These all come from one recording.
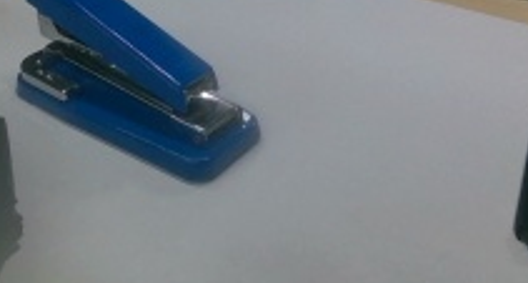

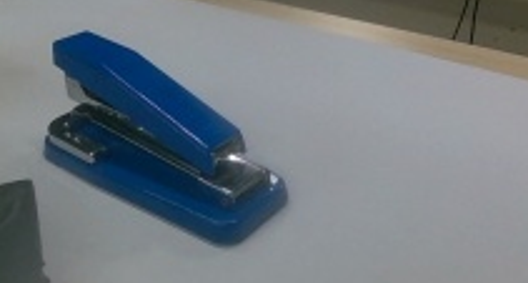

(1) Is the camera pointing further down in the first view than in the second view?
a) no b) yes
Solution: b
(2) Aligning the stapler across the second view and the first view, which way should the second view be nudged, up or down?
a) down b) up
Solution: b
